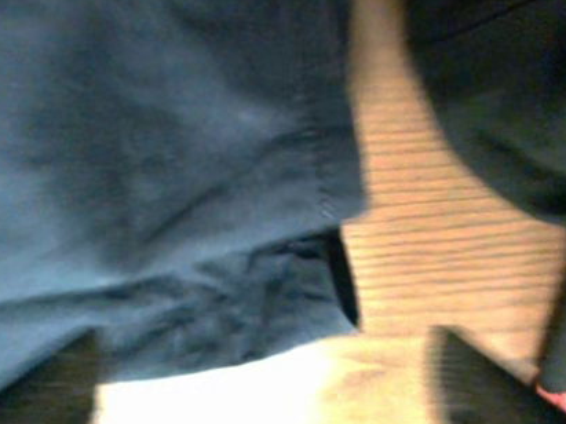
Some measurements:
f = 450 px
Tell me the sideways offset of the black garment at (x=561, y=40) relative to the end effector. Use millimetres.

85 mm right

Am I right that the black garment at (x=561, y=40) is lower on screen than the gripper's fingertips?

no

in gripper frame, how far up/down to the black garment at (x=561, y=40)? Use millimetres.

60 mm up

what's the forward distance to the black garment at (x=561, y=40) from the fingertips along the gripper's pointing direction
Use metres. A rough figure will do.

0.06 m

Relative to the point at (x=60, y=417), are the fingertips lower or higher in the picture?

higher

